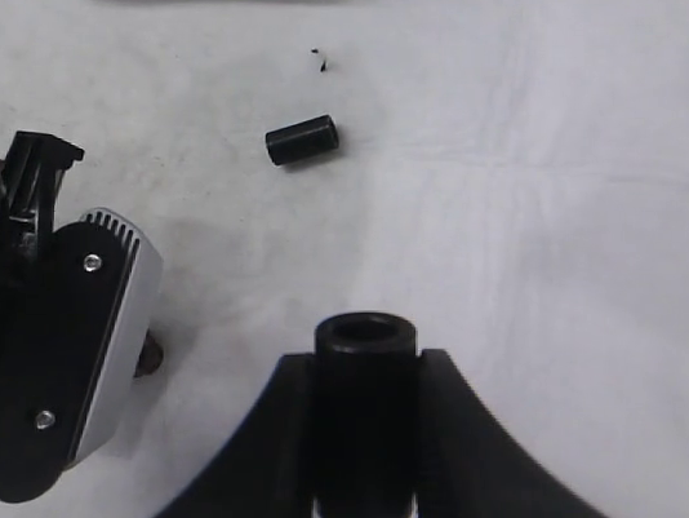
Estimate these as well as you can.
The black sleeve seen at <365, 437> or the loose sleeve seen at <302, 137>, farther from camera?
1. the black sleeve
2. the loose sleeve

2

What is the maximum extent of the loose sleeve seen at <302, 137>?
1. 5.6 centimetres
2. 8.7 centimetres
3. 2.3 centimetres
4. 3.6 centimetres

4

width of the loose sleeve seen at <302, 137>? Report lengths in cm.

1.9 centimetres

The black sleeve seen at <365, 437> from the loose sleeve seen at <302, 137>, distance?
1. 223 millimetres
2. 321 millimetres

1

